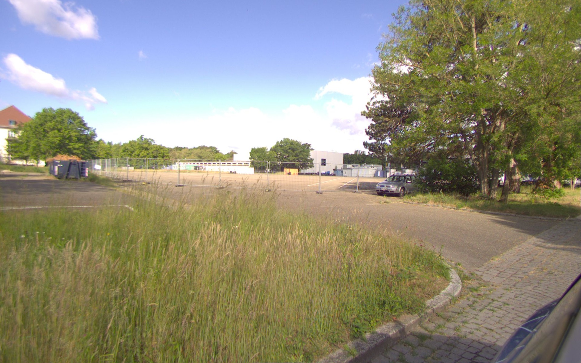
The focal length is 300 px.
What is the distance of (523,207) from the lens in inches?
498

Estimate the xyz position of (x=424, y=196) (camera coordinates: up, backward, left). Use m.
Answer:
(-0.94, -16.01, -7.35)

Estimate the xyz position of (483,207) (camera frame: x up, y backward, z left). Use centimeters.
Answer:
(-127, -1324, -869)

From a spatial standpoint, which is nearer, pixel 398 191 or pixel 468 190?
pixel 468 190

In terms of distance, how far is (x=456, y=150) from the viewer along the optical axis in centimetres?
1955

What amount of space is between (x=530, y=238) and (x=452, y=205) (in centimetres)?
670

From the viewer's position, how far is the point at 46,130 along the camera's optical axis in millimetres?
66280

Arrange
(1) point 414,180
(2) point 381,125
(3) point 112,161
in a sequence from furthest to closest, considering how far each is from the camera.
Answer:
(3) point 112,161, (2) point 381,125, (1) point 414,180

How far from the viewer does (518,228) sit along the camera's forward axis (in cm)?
879

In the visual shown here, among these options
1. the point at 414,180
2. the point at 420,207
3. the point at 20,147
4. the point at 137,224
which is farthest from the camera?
the point at 20,147

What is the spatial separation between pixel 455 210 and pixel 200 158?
632 inches

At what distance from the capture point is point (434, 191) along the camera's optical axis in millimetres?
17881

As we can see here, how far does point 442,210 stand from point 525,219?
2672 millimetres

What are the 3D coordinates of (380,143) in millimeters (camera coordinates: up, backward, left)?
(2627, -23696, -7441)

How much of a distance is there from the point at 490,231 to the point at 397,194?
1299cm

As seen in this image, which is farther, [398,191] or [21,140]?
[21,140]

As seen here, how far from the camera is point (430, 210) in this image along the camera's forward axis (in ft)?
40.7

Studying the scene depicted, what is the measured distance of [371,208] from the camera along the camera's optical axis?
12.1 meters

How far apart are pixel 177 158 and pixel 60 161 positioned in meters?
11.6

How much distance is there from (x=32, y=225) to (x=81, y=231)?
772 millimetres

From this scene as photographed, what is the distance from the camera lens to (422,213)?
11162 millimetres

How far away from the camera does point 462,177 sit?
16.1 metres

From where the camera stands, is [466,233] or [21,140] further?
[21,140]
